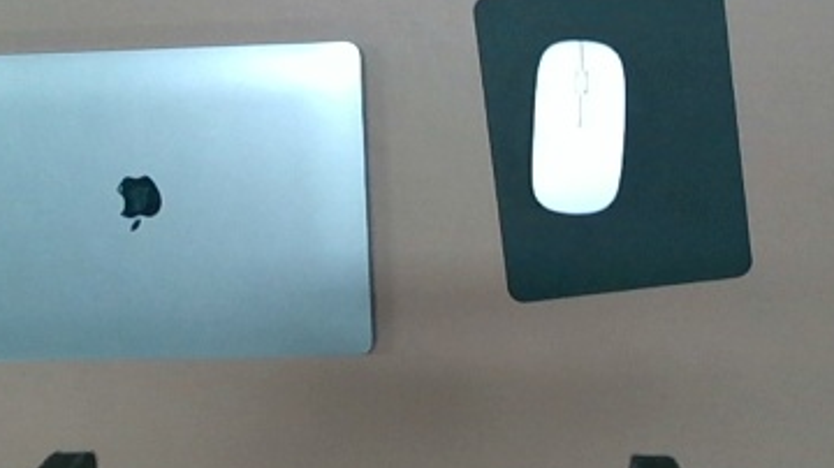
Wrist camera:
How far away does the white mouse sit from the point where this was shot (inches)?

23.4

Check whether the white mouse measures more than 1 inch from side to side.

yes

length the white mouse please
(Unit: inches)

4.5

